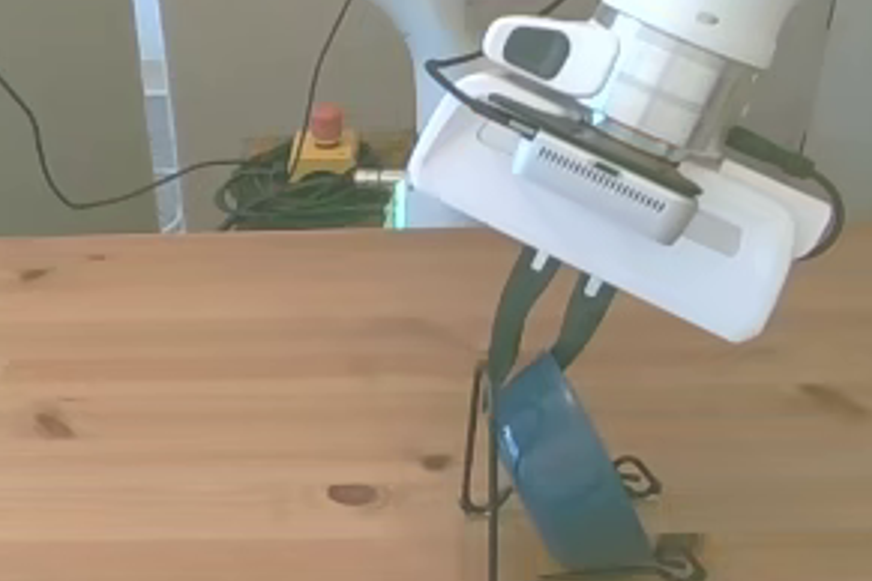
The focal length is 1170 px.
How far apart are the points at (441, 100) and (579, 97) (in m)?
0.075
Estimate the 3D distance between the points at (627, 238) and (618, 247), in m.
0.006
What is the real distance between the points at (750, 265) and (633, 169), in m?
0.073
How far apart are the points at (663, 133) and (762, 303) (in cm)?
10.0
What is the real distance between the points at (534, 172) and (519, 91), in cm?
4.3
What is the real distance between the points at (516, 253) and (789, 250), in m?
0.134
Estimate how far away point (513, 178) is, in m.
0.608
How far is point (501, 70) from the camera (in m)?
0.586
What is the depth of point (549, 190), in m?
0.602
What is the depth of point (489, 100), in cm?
60.1
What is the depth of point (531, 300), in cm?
62.7
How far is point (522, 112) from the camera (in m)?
0.595
